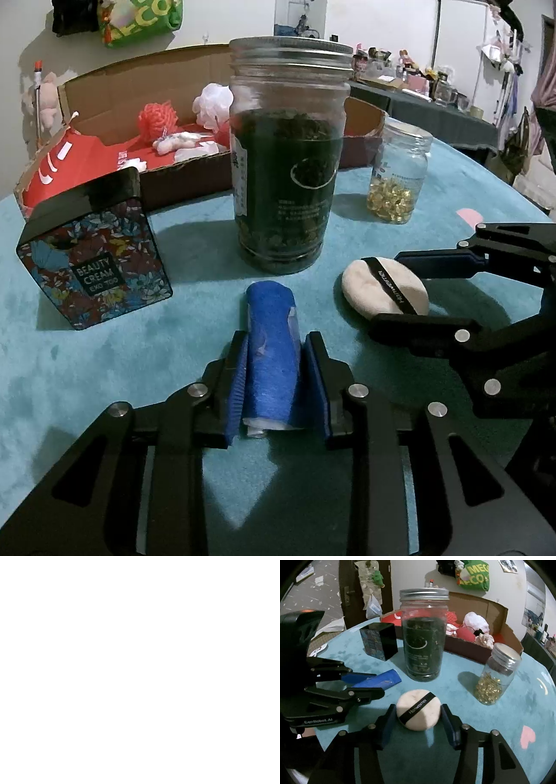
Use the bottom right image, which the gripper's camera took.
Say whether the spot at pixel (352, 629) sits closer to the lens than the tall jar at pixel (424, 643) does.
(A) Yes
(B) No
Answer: (B)
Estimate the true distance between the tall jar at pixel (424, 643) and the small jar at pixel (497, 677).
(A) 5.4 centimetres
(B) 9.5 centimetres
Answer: (B)
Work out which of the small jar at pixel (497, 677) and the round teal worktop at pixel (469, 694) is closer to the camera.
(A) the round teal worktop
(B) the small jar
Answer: (B)
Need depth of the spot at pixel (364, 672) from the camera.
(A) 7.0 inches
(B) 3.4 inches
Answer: (A)
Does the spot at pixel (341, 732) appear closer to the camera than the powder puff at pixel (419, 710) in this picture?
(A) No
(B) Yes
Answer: (B)
